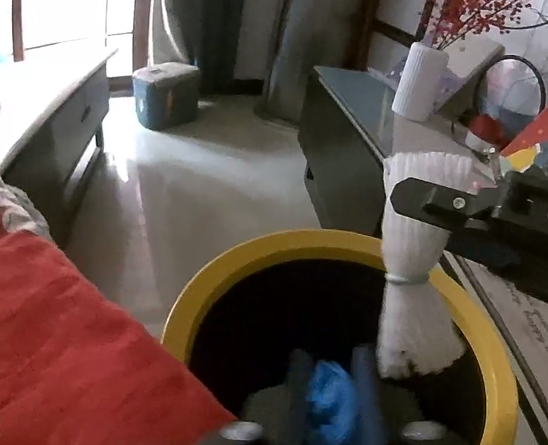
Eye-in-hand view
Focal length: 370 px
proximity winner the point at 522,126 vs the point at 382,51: the point at 522,126
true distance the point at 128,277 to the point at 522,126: 107.1 cm
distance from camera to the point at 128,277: 94.5 cm
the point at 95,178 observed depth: 128.5 cm
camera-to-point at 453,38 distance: 75.2 cm
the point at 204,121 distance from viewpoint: 169.6 cm
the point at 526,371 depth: 32.4 cm
